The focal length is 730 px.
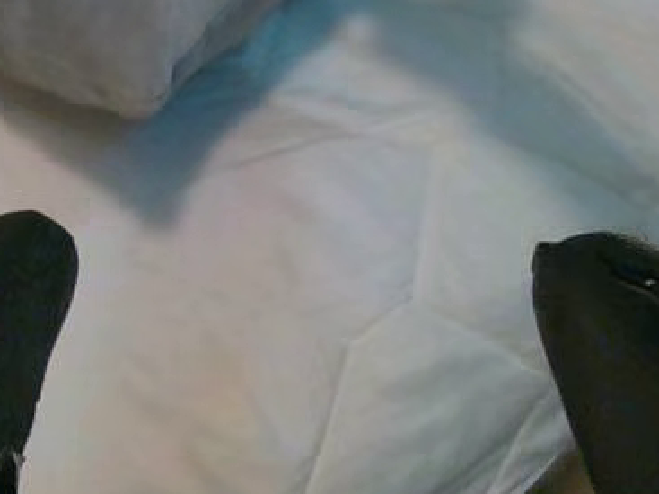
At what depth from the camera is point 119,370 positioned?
0.894 ft

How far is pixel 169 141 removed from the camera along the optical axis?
1.088ft

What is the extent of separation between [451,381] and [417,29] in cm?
19.8

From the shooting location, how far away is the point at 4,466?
7.4cm

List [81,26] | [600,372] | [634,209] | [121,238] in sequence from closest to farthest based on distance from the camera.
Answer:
1. [600,372]
2. [81,26]
3. [121,238]
4. [634,209]

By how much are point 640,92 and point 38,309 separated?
1.317ft

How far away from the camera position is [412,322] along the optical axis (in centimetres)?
31.8

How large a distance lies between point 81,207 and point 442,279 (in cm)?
16.0

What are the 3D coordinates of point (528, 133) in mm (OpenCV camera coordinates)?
(100, -58, 382)

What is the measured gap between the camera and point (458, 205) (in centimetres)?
34.9

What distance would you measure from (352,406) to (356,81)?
0.168 meters

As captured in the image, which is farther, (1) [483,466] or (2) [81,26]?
(1) [483,466]

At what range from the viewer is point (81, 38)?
0.826 feet

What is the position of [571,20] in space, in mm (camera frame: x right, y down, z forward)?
(140, -132, 435)

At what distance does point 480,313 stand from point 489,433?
0.051 m

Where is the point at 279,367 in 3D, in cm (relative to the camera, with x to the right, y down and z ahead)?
(-2.0, 4.8, 29.2)

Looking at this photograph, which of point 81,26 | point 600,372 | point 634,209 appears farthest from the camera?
point 634,209

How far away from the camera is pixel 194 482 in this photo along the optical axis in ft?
0.876

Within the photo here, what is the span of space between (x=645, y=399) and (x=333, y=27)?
346 millimetres

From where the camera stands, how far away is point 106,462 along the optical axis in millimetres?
258

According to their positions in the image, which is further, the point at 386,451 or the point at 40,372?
the point at 386,451

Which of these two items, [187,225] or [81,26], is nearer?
[81,26]

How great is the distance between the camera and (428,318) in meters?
0.322
